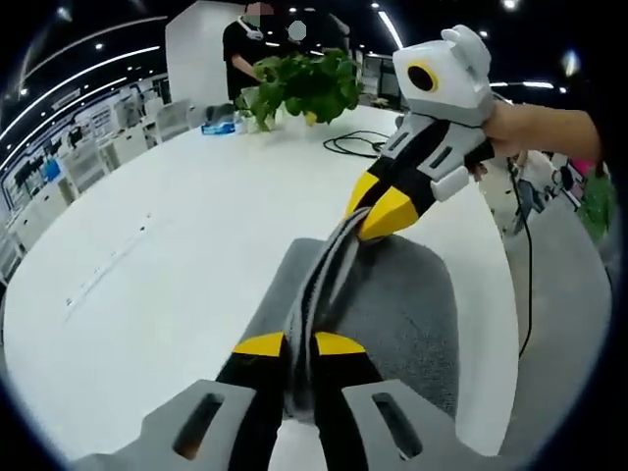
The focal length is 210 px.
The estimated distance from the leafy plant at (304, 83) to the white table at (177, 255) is 0.509 meters.
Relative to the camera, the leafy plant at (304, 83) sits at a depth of 0.443 meters.
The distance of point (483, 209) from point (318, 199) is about 0.394 meters.
